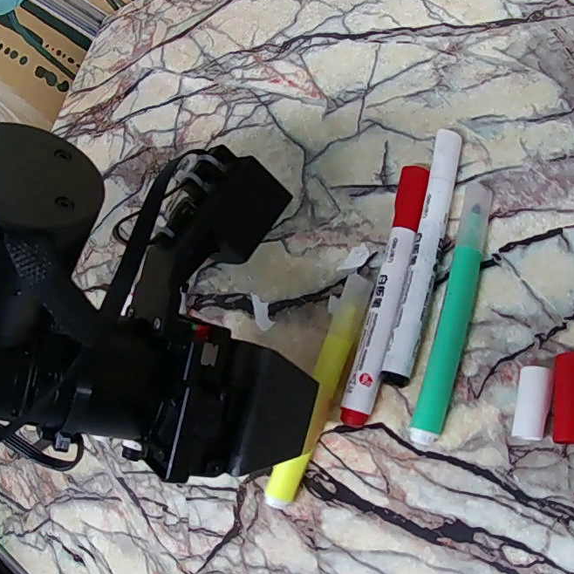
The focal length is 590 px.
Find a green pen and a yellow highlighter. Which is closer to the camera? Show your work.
Green pen: pixel (434, 396), depth ≈ 25.8 cm
Yellow highlighter: pixel (350, 312), depth ≈ 31.6 cm
Depths: 25.8 < 31.6
Closer: green pen
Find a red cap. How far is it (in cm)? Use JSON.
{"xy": [415, 176], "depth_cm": 30.4}
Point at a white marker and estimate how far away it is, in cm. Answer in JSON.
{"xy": [399, 358], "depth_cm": 27.6}
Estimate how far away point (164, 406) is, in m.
0.24
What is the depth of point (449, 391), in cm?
25.8
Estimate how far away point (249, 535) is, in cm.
32.0
